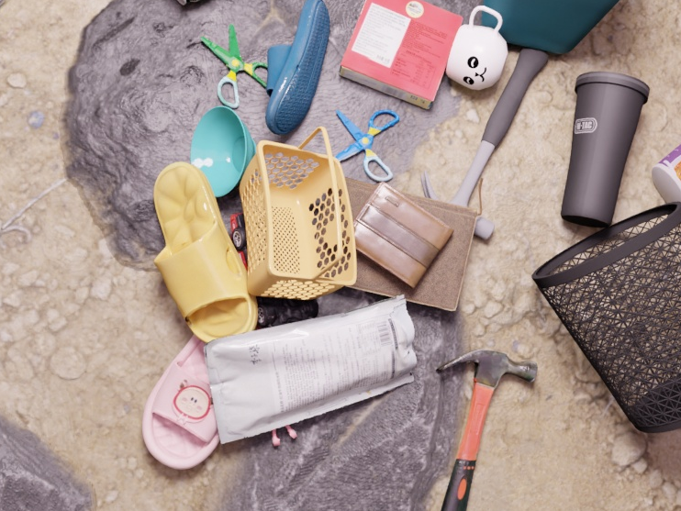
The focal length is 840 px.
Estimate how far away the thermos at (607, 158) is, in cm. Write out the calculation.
Opposite edges: (613, 72), (595, 227)
Physical size across the line of sight ≈ 22.4 cm
Size in the image = √((613 − 595)² + (227 − 72)²) = 156 px
Distance = focal length × physical size ÷ size in the image = 840 × 22.4 ÷ 156 = 120.6 cm
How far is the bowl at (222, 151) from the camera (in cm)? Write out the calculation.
Opposite edges: (199, 120), (240, 177)
Physical size across the line of sight ≈ 9.5 cm
Size in the image = √((240 − 199)² + (177 − 120)²) = 70 px
Distance = focal length × physical size ÷ size in the image = 840 × 9.5 ÷ 70 = 114.0 cm
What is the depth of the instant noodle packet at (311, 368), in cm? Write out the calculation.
Opposite edges: (211, 394), (413, 345)
Physical size across the line of sight ≈ 26.7 cm
Size in the image = √((413 − 211)² + (394 − 345)²) = 208 px
Distance = focal length × physical size ÷ size in the image = 840 × 26.7 ÷ 208 = 107.8 cm
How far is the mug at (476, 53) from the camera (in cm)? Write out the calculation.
Opposite edges: (493, 9), (467, 88)
Physical size across the line of sight ≈ 11.9 cm
Size in the image = √((493 − 467)² + (88 − 9)²) = 83 px
Distance = focal length × physical size ÷ size in the image = 840 × 11.9 ÷ 83 = 120.4 cm
